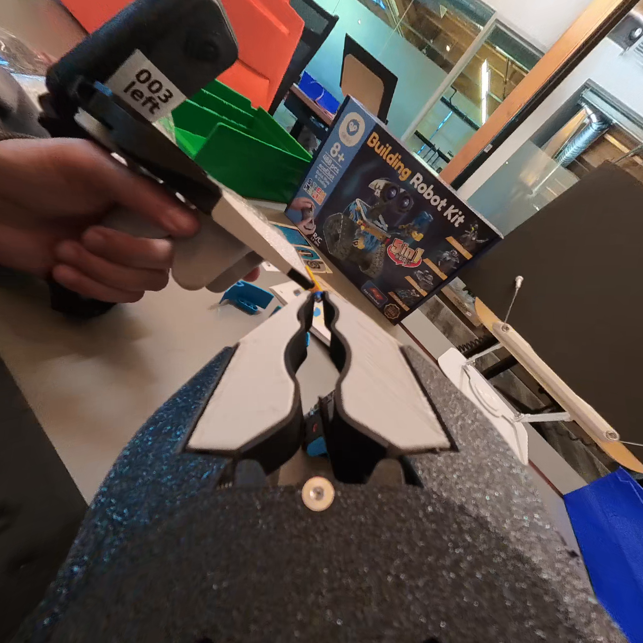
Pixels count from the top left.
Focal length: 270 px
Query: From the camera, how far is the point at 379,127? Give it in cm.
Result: It's 41.9 centimeters away.
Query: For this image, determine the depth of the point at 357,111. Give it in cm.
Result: About 42.5 centimeters.
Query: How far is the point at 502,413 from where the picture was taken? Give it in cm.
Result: Somewhere near 54.8 centimeters.
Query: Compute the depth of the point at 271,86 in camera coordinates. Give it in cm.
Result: 61.0 centimeters, roughly.
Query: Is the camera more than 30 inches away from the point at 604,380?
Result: No
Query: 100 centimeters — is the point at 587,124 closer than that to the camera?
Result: No
